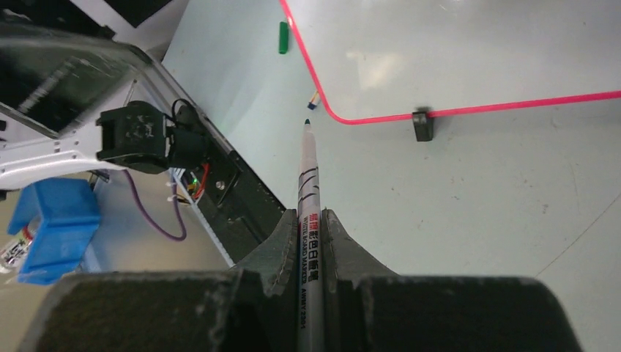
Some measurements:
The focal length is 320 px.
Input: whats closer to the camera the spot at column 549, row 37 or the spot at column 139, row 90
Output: the spot at column 549, row 37
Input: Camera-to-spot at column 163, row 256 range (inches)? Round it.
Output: 23 inches
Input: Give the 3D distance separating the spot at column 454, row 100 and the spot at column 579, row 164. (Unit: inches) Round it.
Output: 4 inches
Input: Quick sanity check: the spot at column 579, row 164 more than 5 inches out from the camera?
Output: yes
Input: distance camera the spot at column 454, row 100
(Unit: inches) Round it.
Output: 11 inches
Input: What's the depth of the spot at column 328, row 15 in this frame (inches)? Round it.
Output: 11 inches
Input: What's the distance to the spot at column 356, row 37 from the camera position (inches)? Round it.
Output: 11 inches
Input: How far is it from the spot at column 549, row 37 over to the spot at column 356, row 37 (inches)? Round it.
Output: 6 inches
